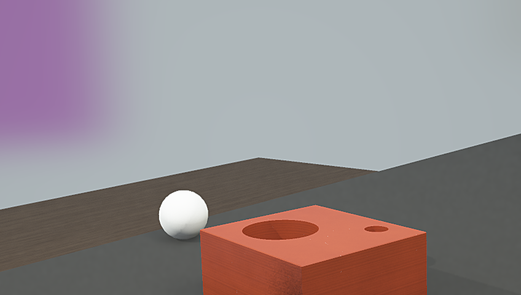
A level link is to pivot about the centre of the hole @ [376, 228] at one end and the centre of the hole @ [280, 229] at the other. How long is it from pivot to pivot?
Approximately 0.060 m.
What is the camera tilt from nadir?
Approximately 82°.
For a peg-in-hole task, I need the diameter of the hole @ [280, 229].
Approximately 0.049 m.
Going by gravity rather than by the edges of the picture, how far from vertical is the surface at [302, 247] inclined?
Approximately 90°.
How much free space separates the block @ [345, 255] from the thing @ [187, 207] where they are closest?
Approximately 0.126 m.
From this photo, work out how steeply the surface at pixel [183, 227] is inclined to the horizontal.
Approximately 74°.
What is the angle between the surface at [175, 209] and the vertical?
Approximately 27°.
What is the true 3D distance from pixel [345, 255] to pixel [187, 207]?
Approximately 0.237 m.
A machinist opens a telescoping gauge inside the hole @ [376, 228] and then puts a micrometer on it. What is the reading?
Approximately 0.015 m.
